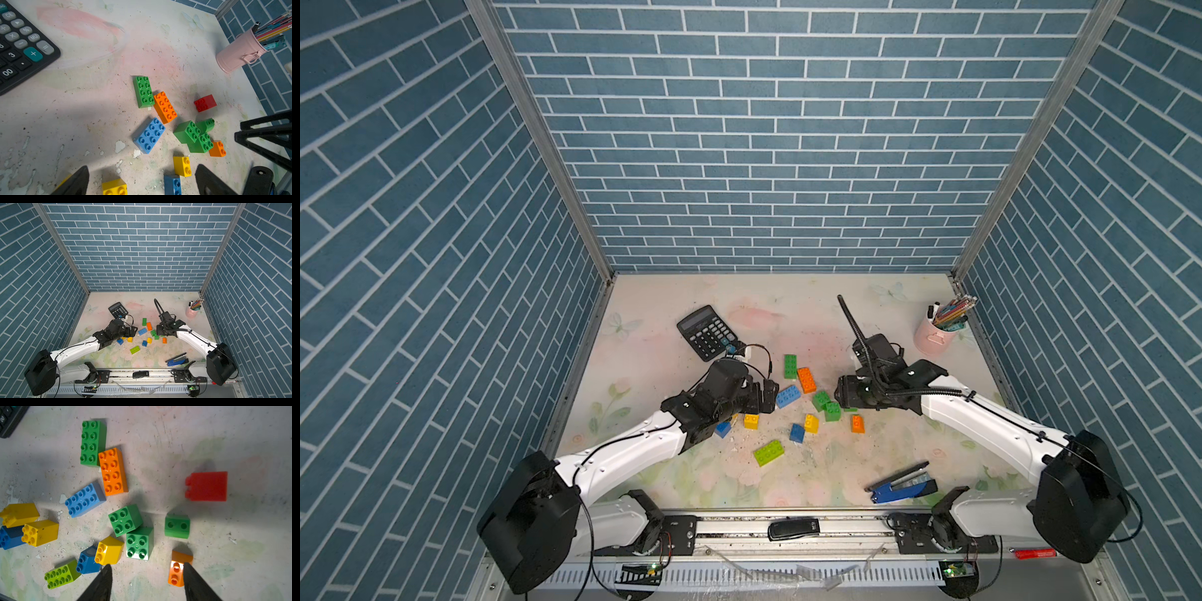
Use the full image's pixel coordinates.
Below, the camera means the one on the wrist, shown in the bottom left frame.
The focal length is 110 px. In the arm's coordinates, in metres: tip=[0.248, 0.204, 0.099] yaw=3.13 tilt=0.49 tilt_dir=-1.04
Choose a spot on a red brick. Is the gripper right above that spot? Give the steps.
Red brick: pixel (206, 486)
Spot straight below the gripper: (160, 534)
Gap right in the picture ≈ 0.057 m
Gap up in the picture ≈ 0.068 m
Picture right, in the arm's axes = (cos(yaw), sin(yaw)) = (cos(3.13), sin(3.13)) = (-1.000, 0.012)
Picture up, in the arm's axes = (-sin(yaw), cos(yaw)) = (-0.012, -1.000)
Move = gap right * picture right + gap up * picture up = 0.057 * (-1.000, 0.012) + 0.068 * (-0.012, -1.000) = (-0.058, -0.067) m
Target = tip + move = (0.248, 0.204) + (-0.058, -0.067) = (0.190, 0.137) m
Length of the move = sqrt((-0.058)^2 + (-0.067)^2) = 0.089 m
Lined up (within 0.02 m)? 0.089 >= 0.02, so no
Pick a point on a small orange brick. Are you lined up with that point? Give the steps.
Small orange brick: pixel (175, 571)
Spot straight below the gripper: (160, 534)
Gap right in the picture ≈ 0.024 m
Gap up in the picture ≈ -0.036 m
Picture right, in the arm's axes = (cos(yaw), sin(yaw)) = (cos(3.13), sin(3.13)) = (-1.000, 0.012)
Picture up, in the arm's axes = (-sin(yaw), cos(yaw)) = (-0.012, -1.000)
Move = gap right * picture right + gap up * picture up = 0.024 * (-1.000, 0.012) + (-0.036) * (-0.012, -1.000) = (-0.024, 0.036) m
Target = tip + move = (0.248, 0.204) + (-0.024, 0.036) = (0.224, 0.240) m
Length of the move = sqrt((-0.024)^2 + 0.036^2) = 0.043 m
Lined up (within 0.02 m)? 0.043 >= 0.02, so no
